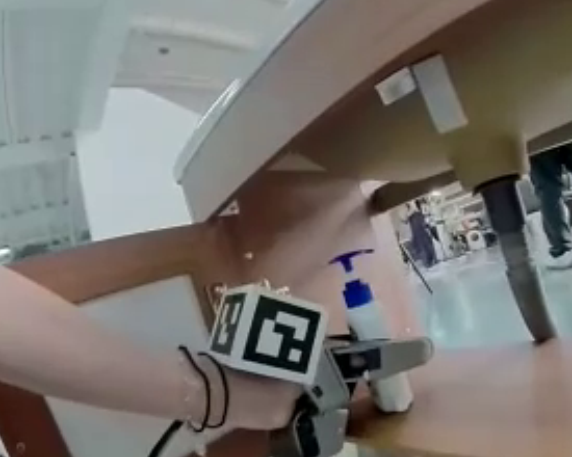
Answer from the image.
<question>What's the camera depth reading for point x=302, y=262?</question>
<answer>46.3 cm.</answer>
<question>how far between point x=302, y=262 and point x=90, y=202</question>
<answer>315.9 cm.</answer>
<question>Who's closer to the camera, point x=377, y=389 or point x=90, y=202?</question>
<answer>Point x=377, y=389.</answer>
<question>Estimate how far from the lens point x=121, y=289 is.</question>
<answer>30.5 cm.</answer>
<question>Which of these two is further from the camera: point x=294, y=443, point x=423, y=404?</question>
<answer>Point x=423, y=404.</answer>
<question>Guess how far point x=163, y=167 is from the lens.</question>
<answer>410.7 cm.</answer>
